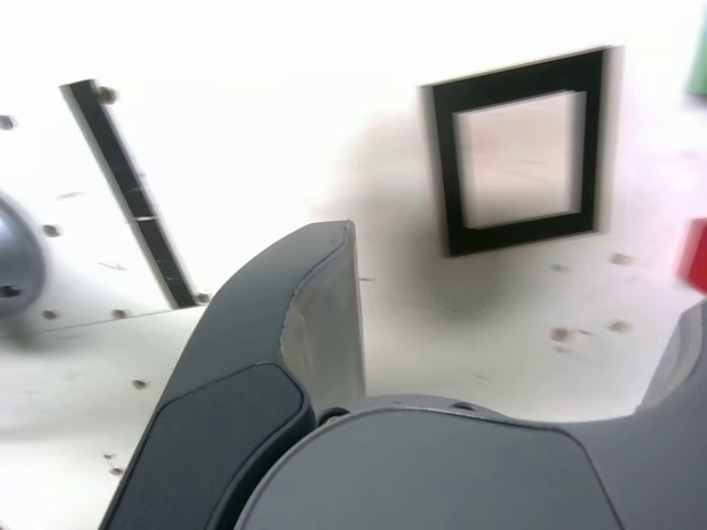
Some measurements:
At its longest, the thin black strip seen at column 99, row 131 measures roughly 14.8 cm.
